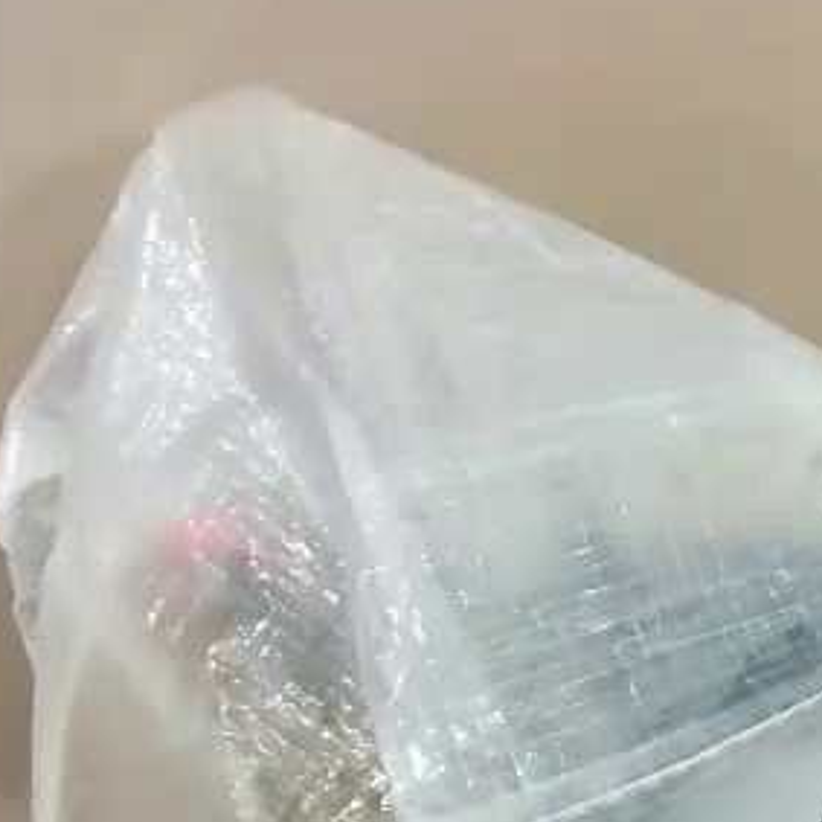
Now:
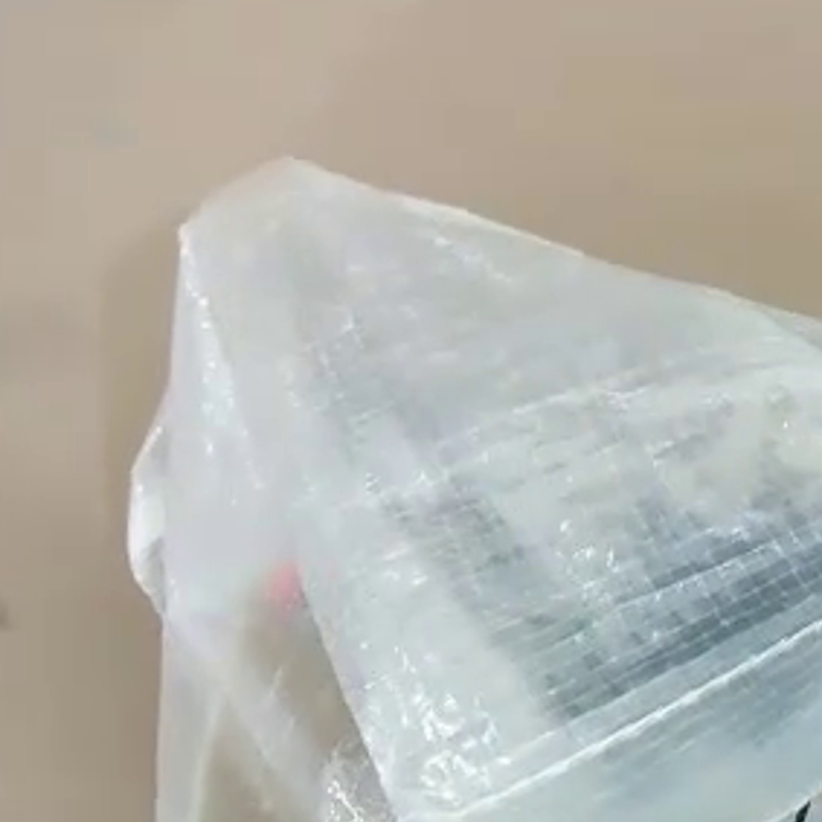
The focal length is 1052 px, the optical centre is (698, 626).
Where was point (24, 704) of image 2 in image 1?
out of view
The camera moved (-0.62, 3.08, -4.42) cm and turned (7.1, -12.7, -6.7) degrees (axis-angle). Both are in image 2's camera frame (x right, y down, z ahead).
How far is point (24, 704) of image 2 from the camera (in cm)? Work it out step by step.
Match in image 1: out of view, so can't triangulate
Depth ≈ 29.2 cm
